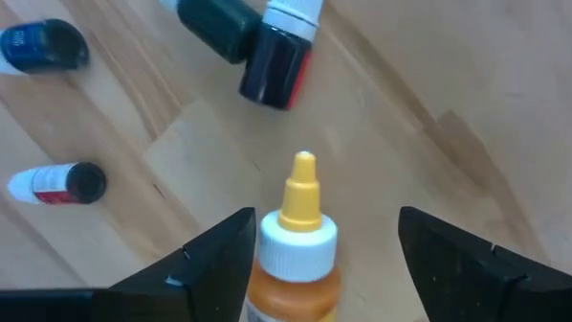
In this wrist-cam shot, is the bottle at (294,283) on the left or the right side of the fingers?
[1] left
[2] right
1
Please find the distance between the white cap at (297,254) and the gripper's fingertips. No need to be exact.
0.02 m
